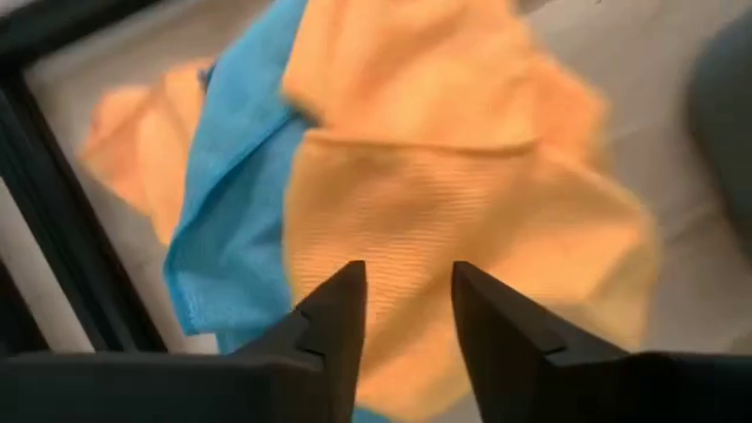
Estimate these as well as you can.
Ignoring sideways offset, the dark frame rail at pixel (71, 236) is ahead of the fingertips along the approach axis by 0.085 m.
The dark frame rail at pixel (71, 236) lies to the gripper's left.
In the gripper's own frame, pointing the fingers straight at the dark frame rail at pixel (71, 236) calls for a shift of 0.173 m to the left and 0.023 m down.
